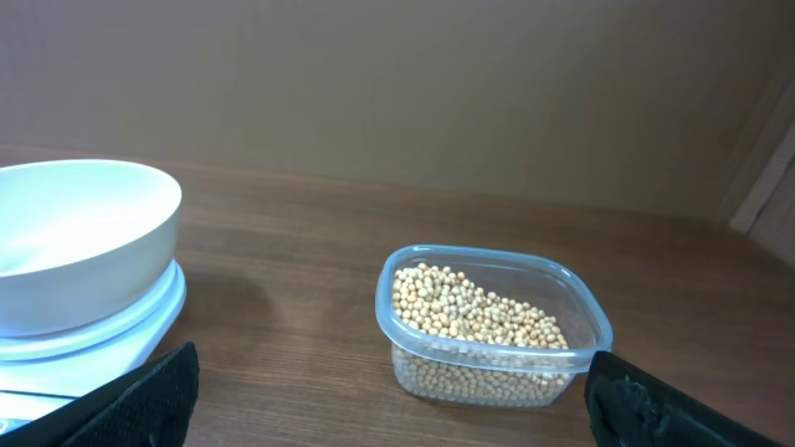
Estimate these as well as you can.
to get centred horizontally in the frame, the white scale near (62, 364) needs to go right.
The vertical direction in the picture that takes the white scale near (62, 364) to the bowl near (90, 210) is up.
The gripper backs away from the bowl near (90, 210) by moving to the right.
